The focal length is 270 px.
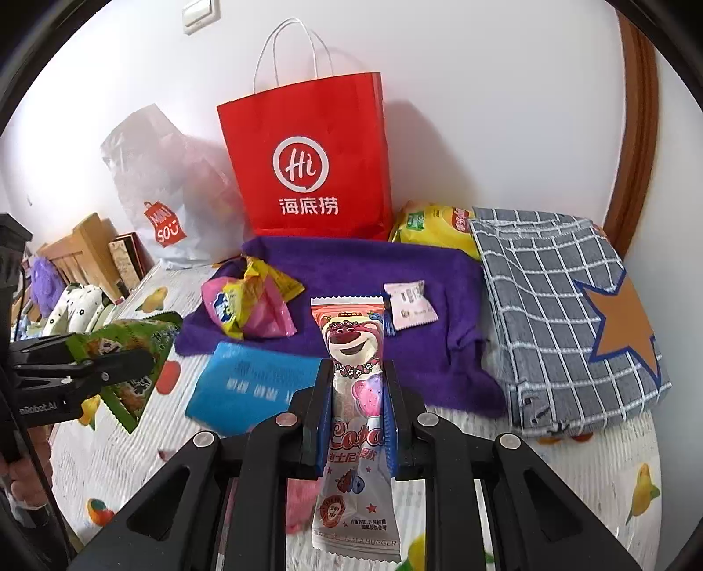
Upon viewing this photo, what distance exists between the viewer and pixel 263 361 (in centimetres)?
22.0

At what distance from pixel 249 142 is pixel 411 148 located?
255mm

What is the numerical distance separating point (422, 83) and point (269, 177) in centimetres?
27.8

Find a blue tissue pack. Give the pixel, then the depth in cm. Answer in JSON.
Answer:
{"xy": [251, 387], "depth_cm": 20.2}

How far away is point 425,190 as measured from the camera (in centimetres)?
43.5

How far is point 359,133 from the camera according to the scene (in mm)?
280

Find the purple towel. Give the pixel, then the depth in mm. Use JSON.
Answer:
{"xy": [351, 263], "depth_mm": 395}

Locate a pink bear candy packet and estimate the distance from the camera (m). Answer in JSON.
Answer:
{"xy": [354, 395], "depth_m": 0.100}

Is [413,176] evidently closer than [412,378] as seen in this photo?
No

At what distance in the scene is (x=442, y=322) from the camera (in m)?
0.299

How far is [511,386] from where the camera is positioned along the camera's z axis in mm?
225

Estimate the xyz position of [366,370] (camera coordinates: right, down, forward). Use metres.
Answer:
(0.004, 0.029, 0.105)

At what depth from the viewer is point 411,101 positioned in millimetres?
335

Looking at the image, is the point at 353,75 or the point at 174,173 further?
the point at 174,173

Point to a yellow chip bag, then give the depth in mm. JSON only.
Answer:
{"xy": [434, 226], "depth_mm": 383}

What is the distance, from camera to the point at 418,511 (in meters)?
0.167

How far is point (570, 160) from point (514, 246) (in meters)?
0.228

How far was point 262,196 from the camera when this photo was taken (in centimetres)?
37.6

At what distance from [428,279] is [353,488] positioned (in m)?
0.306

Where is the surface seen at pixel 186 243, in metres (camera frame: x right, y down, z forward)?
(-0.299, -0.098, 0.401)

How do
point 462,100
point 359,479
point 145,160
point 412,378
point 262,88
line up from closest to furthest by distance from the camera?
point 359,479, point 412,378, point 145,160, point 462,100, point 262,88

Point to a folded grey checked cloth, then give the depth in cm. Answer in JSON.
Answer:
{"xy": [566, 321], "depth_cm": 25.4}
